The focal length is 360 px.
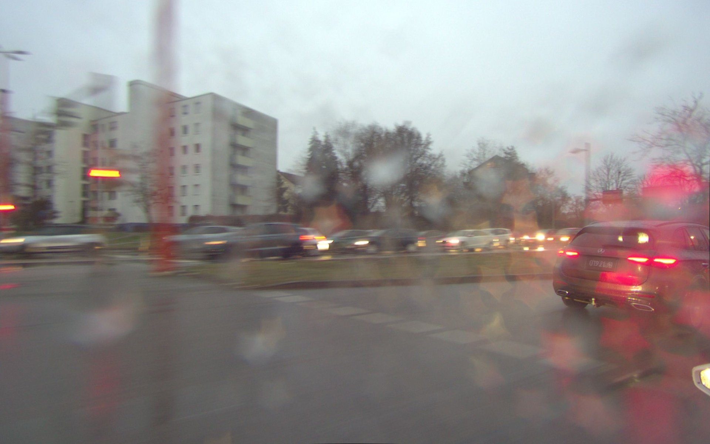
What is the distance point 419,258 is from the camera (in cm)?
1466

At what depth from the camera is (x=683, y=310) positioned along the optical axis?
517cm

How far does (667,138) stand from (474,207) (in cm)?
2786

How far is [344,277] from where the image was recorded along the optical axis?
344 inches

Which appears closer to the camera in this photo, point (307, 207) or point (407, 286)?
point (407, 286)

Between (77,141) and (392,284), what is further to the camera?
(77,141)

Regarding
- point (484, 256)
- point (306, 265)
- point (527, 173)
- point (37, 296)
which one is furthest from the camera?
point (527, 173)

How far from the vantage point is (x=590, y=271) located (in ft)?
17.2

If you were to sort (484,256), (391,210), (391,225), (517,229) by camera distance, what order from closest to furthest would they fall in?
1. (484,256)
2. (391,225)
3. (391,210)
4. (517,229)

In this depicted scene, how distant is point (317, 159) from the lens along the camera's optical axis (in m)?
39.7

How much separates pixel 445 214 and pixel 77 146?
61.9 meters

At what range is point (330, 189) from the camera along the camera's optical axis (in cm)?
4059

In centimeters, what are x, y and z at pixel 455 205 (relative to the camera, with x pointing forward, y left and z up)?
(4602, -1231, 237)

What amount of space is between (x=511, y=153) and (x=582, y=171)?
6100cm

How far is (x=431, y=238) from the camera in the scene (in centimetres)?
2688

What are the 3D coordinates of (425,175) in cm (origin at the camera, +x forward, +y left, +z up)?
(4294, -792, 553)

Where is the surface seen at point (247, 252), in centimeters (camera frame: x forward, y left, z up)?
(963, 291, -70)

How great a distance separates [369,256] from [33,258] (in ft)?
46.7

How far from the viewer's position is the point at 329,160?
3657 cm

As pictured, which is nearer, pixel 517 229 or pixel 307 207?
pixel 307 207

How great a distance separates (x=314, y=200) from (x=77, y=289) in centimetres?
2998

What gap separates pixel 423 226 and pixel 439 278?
123 ft

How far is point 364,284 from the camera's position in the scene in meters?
8.85
